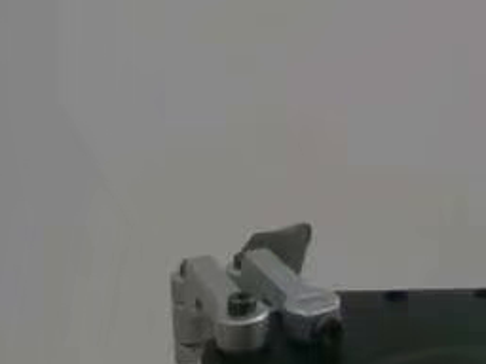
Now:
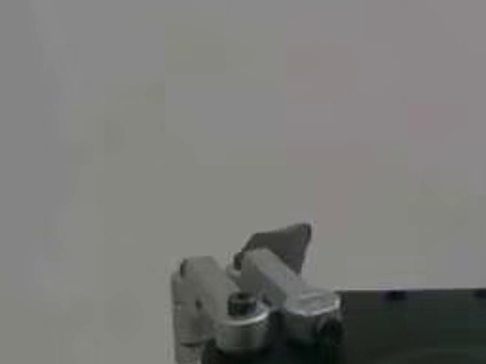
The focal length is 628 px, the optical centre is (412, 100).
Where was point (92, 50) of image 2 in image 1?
[165, 111]
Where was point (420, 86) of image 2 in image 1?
[472, 141]
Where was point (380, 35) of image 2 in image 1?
[433, 92]
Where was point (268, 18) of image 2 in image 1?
[327, 78]
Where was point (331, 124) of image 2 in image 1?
[386, 179]
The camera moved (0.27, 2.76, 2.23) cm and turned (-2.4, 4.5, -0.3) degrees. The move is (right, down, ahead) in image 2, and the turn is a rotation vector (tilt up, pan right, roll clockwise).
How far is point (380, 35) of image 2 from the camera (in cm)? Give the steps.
Same point in image 1: (433, 92)
Lens distortion: small
Without the rotation = (433, 92) rotated by (2.4, -4.5, 0.3) degrees = (384, 66)
Parallax in y = 66 - 35 = 31 px
Pixels from centre = 66 - 100 = -34 px
Depth = (focal length × move down - pixels from centre × move ahead) / parallax = (628 × 2.76 - (-34) × 2.23) / 31 = (1733.28 - (-75.82)) / 31 = 1809.1 / 31 = 58.4 cm
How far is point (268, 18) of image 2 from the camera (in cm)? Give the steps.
Same point in image 1: (327, 78)
Lens distortion: small
Without the rotation = (327, 78) rotated by (2.4, -4.5, 0.3) degrees = (276, 51)
Parallax in y = 51 - 18 = 33 px
Pixels from centre = 51 - 100 = -49 px
Depth = (focal length × move down - pixels from centre × move ahead) / parallax = (628 × 2.76 - (-49) × 2.23) / 33 = (1733.28 - (-109.27)) / 33 = 1842.55 / 33 = 55.8 cm
